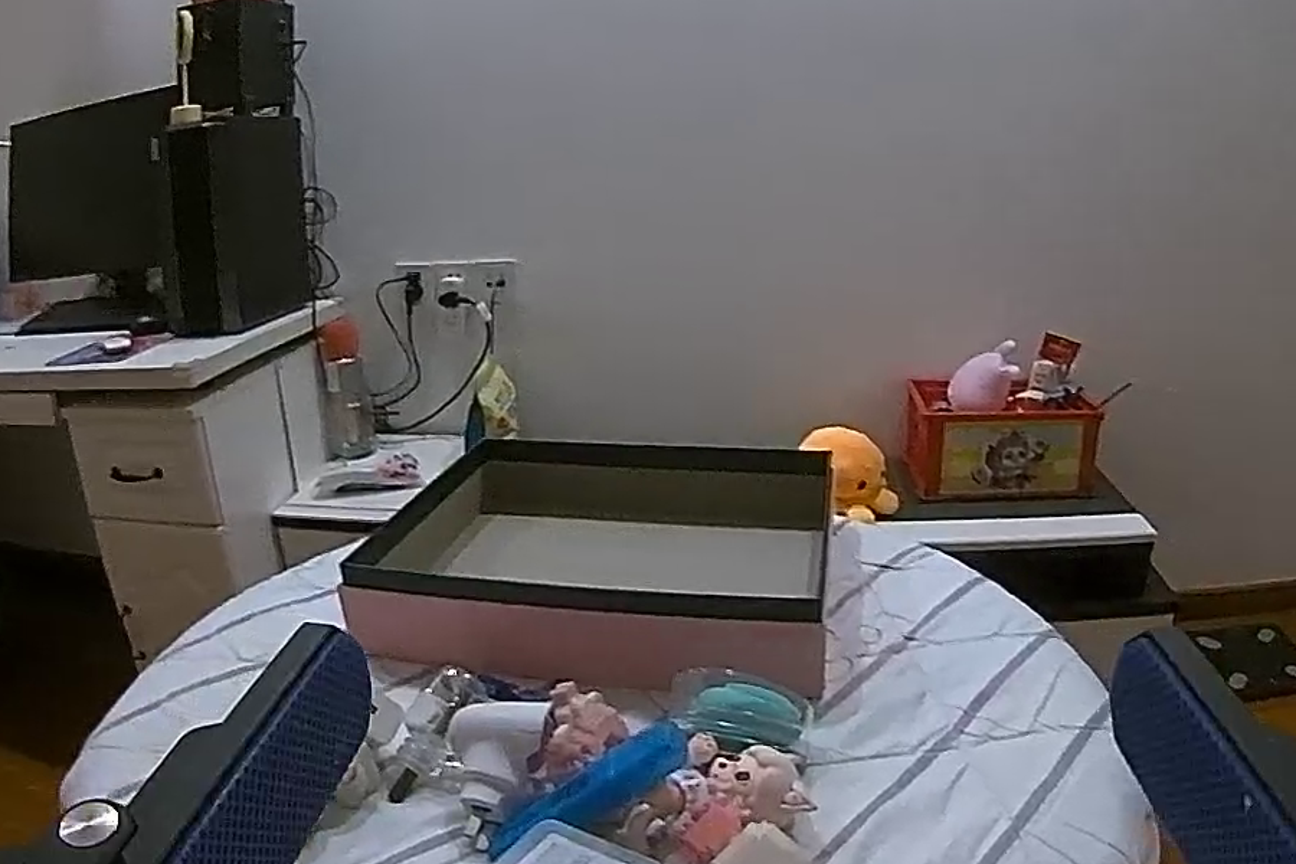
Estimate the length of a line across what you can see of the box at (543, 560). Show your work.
Real span ≈ 30.7 cm
Endpoints: (355, 550), (824, 575)
Span in the image = √((824 - 355)² + (575 - 550)²) = 470 px
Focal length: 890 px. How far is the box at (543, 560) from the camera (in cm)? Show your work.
Distance from the camera = focal length × real span / span in the image = 890 × 30.7 / 470 = 58.1 cm
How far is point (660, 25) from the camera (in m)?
1.52
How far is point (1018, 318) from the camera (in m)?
1.64
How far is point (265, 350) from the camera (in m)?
1.35
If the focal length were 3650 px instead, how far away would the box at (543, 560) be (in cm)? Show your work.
Distance from the camera = focal length × real span / span in the image = 3650 × 30.7 / 470 = 238.4 cm
